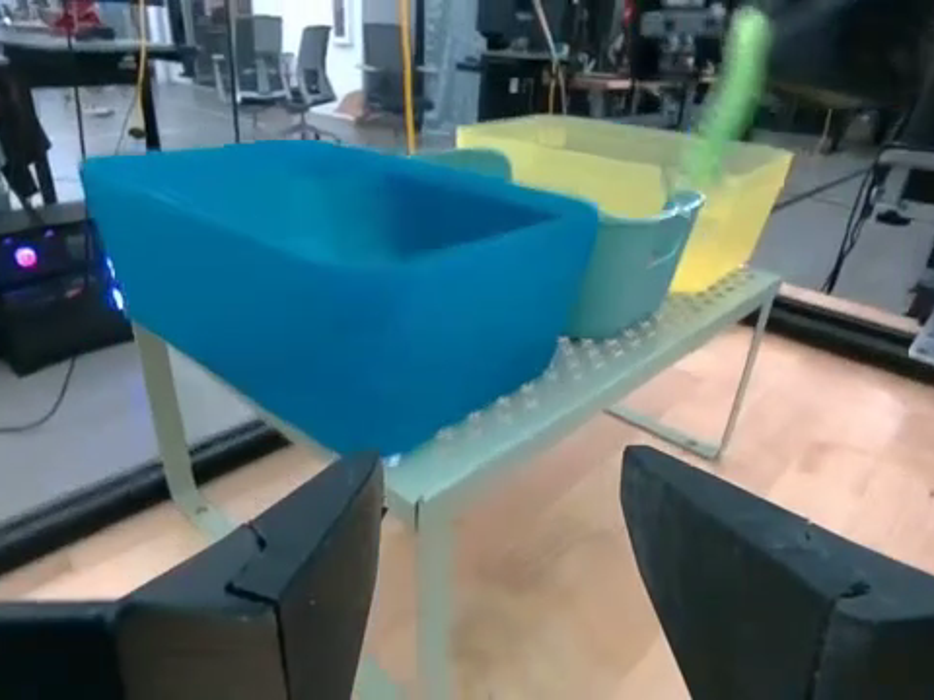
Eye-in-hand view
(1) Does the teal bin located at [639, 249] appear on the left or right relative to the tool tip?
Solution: Right
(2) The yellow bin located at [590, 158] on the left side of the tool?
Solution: No
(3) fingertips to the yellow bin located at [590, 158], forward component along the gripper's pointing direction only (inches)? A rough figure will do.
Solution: 11 inches
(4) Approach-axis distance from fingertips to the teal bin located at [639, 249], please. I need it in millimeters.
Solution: 170 millimeters
